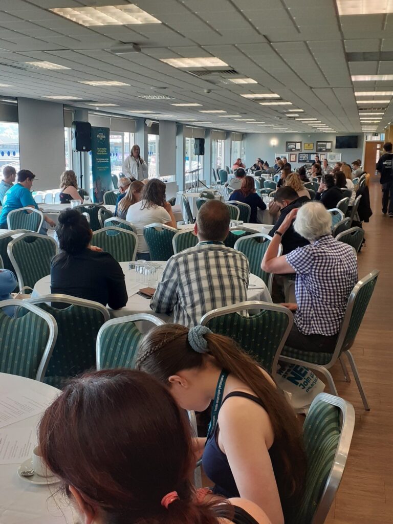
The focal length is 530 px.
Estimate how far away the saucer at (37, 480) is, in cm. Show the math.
Edges: (22, 463), (51, 484)
Physical size ~ 10.1 cm
Size in pixels = sqrt((51 - 22)**2 + (484 - 463)**2) = 36 px
Distance = focal length * physical size / size in pixels = 530 * 10.1 / 36 = 148.7 cm
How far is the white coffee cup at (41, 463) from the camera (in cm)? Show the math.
Edges: (35, 446), (51, 477)
Physical size ~ 9.3 cm
Size in pixels = sqrt((51 - 35)**2 + (477 - 446)**2) = 35 px
Distance = focal length * physical size / size in pixels = 530 * 9.3 / 35 = 140.8 cm
